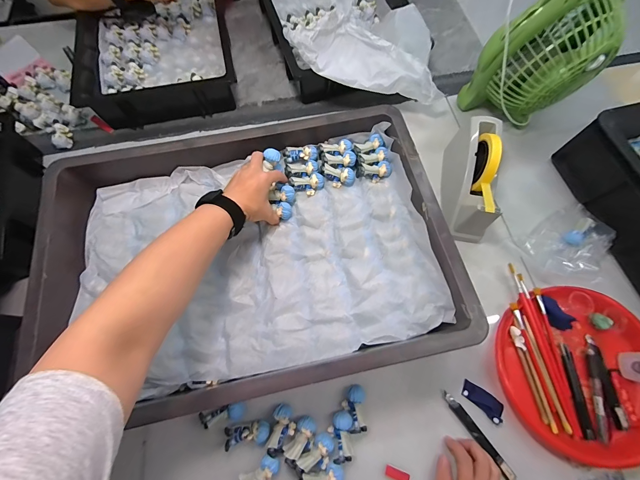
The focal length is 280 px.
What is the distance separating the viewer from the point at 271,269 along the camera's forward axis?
44.2cm

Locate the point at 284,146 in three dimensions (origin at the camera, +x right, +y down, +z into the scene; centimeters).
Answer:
(-6.6, -17.3, 52.2)

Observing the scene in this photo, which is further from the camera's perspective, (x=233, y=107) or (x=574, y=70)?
(x=233, y=107)

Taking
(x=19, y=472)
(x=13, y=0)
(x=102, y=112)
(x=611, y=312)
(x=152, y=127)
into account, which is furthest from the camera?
(x=13, y=0)

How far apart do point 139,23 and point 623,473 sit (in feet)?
4.097

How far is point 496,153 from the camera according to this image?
462mm

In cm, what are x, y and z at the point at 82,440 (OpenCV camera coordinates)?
(-15.1, 12.8, 18.0)

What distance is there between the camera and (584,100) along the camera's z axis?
2.288 ft

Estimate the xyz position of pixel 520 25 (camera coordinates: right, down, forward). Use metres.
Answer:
(0.325, -0.348, 0.457)

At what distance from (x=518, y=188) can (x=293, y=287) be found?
50.6 cm

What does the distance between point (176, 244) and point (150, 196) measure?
262 mm

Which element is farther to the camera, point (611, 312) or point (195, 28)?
point (195, 28)

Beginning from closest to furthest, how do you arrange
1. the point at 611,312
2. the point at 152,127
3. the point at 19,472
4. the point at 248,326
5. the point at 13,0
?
the point at 19,472
the point at 248,326
the point at 611,312
the point at 152,127
the point at 13,0

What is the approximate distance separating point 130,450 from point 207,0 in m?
0.959

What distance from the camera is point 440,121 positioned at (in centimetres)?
63.6

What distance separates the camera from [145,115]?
1.958 ft

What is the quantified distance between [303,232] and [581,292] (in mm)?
474

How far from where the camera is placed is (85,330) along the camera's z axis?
0.221 metres

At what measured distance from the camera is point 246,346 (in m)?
0.401

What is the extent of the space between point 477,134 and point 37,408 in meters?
0.646

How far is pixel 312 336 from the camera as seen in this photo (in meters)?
0.409

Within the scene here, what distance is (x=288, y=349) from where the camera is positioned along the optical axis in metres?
0.399
